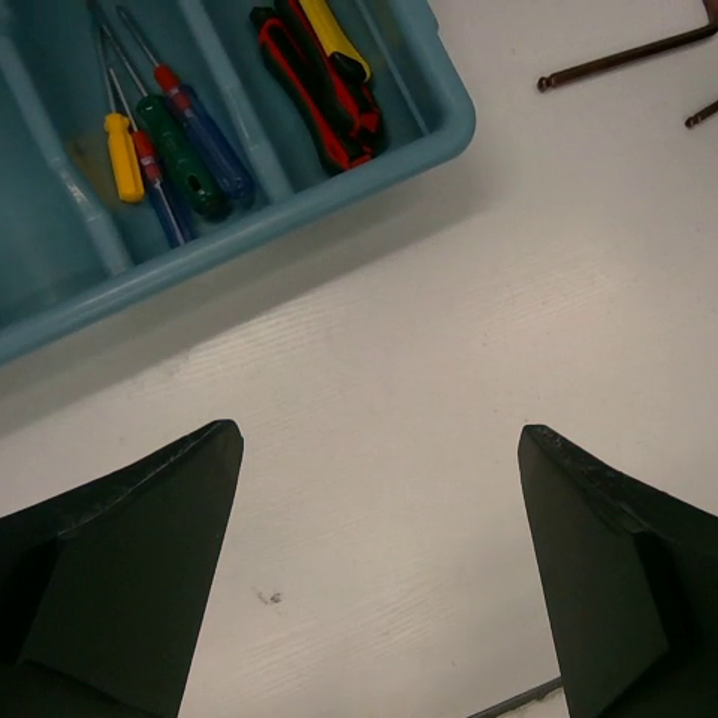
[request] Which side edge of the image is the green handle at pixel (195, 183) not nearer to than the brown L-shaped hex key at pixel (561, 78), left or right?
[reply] right
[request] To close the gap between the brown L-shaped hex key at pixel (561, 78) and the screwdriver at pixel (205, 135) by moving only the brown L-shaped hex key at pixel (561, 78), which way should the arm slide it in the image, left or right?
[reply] left
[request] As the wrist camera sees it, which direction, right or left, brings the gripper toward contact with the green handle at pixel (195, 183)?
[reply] left
